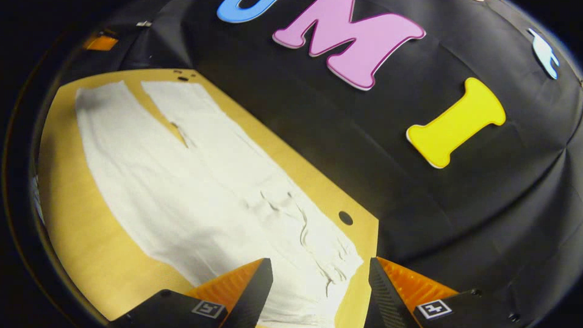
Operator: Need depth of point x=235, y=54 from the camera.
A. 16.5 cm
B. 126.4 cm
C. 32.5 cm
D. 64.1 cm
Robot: D
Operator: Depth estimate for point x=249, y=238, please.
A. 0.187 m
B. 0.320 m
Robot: B
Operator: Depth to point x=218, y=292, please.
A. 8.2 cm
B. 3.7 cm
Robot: A
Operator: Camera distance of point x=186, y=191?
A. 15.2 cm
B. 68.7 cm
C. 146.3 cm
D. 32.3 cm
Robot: D
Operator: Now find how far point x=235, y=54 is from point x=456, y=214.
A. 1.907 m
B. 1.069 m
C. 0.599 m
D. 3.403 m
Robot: B
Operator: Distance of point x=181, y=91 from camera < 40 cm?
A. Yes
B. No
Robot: B
